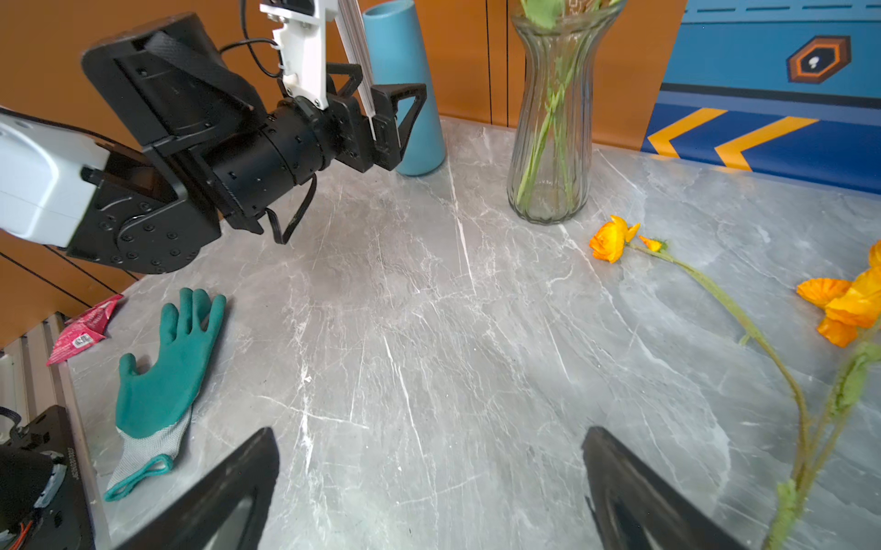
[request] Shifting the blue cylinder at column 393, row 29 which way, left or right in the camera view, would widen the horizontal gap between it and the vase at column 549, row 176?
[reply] left
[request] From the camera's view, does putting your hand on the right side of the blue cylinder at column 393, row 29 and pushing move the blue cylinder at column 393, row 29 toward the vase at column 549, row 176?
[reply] no
